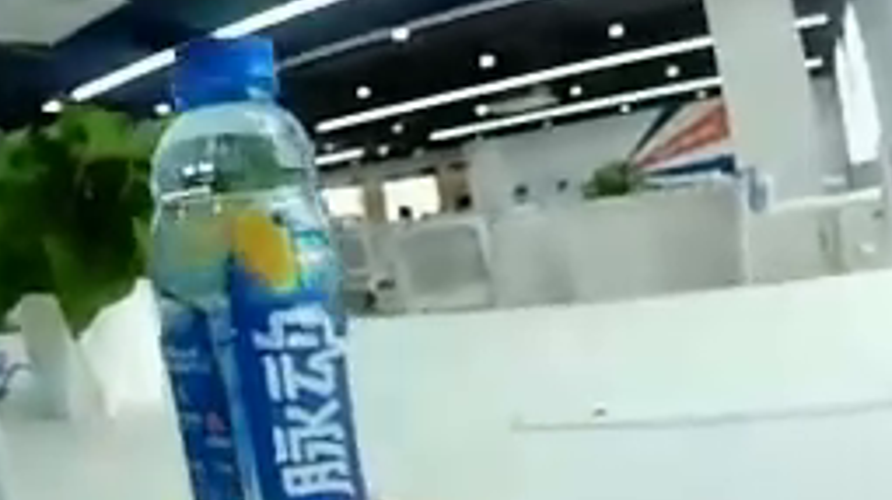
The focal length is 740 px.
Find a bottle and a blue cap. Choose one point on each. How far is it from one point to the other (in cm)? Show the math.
Bottle: pixel (243, 263), depth ≈ 23.8 cm
Blue cap: pixel (222, 71), depth ≈ 25.9 cm
Offset in the image plane ≈ 6.8 cm
Depth offset = 25.9 − 23.8 = 2.1 cm
Distance = √(offset in the image plane² + depth offset²) = √(6.8² + 2.1²) = 7.1 cm
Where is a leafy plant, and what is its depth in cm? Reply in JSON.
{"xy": [57, 201], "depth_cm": 61.5}
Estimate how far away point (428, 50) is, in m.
5.381
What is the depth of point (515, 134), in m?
5.236
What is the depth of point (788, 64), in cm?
460.2
